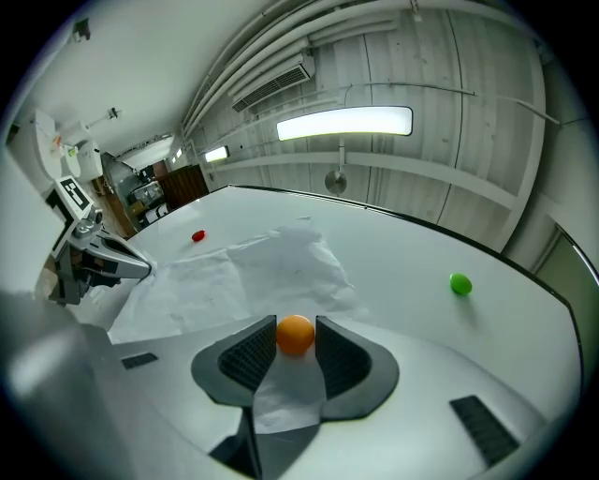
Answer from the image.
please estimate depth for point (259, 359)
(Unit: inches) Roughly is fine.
3 inches
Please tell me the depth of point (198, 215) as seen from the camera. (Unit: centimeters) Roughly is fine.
35 centimeters
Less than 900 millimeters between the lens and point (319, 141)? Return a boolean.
False
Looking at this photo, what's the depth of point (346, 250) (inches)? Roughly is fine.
7 inches
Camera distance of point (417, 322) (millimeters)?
90 millimeters
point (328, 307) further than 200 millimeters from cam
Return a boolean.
False
